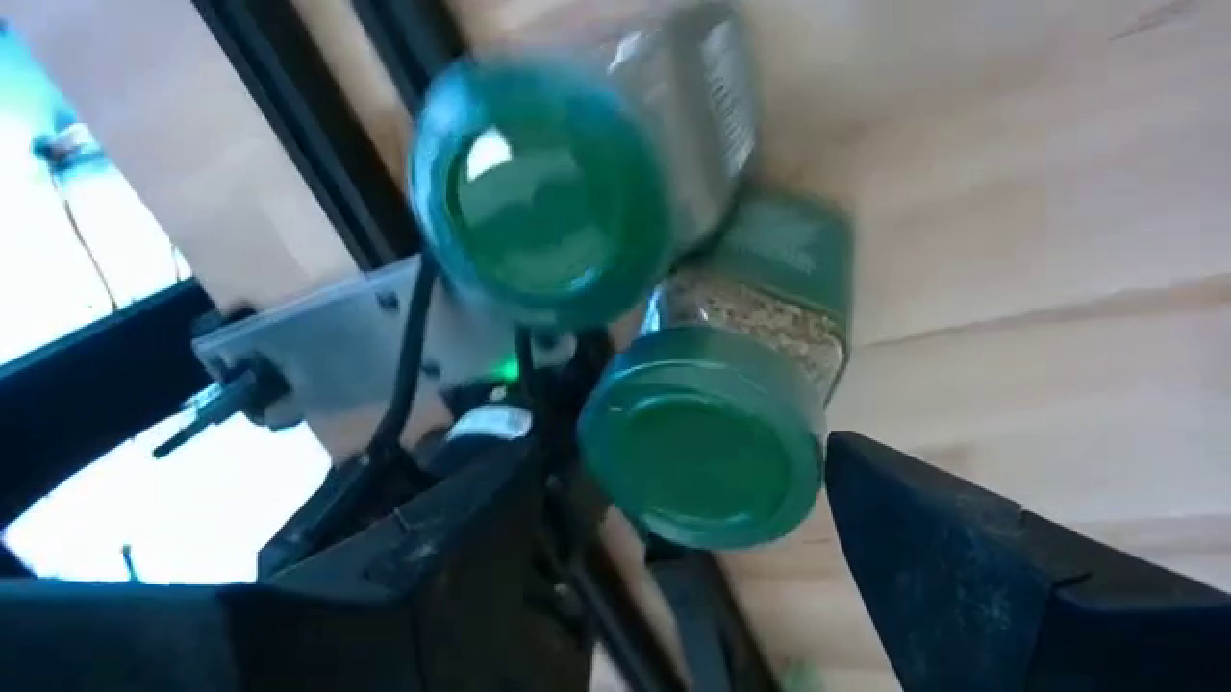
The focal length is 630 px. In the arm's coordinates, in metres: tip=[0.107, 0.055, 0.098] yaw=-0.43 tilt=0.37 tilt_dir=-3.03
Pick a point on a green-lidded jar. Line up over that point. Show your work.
Green-lidded jar: at (703, 431)
Spot straight below the gripper: (681, 450)
Offset right in the picture ~ 0.003 m
Offset up in the picture ~ 0.005 m
Picture right, in the arm's axes = (cos(yaw), sin(yaw)) = (cos(-0.43), sin(-0.43)) = (0.909, -0.417)
Picture up, in the arm's axes = (-sin(yaw), cos(yaw)) = (0.417, 0.909)
Move = offset right * picture right + offset up * picture up = 0.003 * (0.909, -0.417) + 0.005 * (0.417, 0.909) = (0.005, 0.003) m
New position = tip + move = (0.107, 0.055) + (0.005, 0.003) = (0.112, 0.058) m
Distance to move = sqrt(0.005**2 + 0.003**2) = 0.006 m
Already lined up (within 0.02 m)? 0.006 < 0.02, so yes
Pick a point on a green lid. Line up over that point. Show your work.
Green lid: at (541, 200)
Spot straight below the gripper: (681, 450)
Offset right in the picture ~ -0.025 m
Offset up in the picture ~ 0.042 m
Picture right, in the arm's axes = (cos(yaw), sin(yaw)) = (cos(-0.43), sin(-0.43)) = (0.909, -0.417)
Picture up, in the arm's axes = (-sin(yaw), cos(yaw)) = (0.417, 0.909)
Move = offset right * picture right + offset up * picture up = -0.025 * (0.909, -0.417) + 0.042 * (0.417, 0.909) = (-0.005, 0.049) m
New position = tip + move = (0.107, 0.055) + (-0.005, 0.049) = (0.102, 0.104) m
Distance to move = sqrt((-0.005)**2 + 0.049**2) = 0.049 m
Already lined up (within 0.02 m)? 0.049 >= 0.02, so no
